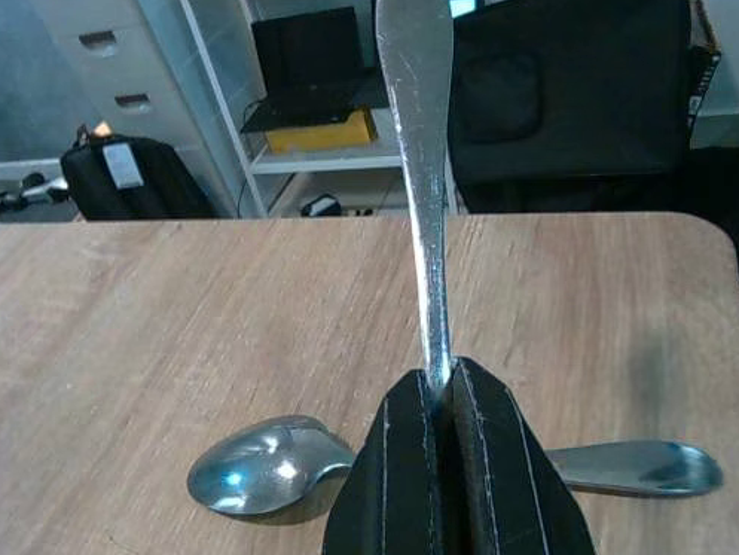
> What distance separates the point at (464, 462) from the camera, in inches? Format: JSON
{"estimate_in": 3.1}
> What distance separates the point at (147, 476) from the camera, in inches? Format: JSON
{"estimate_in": 9.6}
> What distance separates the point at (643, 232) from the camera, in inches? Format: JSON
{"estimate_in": 10.8}
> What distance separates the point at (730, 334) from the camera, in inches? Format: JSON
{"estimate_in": 8.8}
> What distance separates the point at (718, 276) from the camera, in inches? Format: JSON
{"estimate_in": 9.7}
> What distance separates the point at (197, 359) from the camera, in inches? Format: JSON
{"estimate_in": 11.4}
